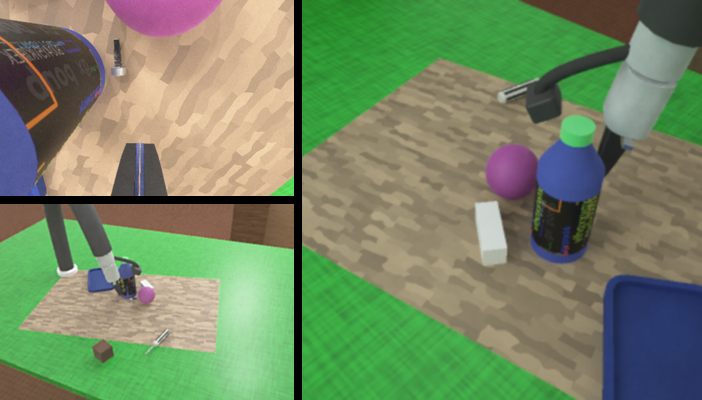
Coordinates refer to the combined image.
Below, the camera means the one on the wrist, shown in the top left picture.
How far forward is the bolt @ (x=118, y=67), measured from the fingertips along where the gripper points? about 0.048 m
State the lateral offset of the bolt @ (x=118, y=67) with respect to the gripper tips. 0.017 m left
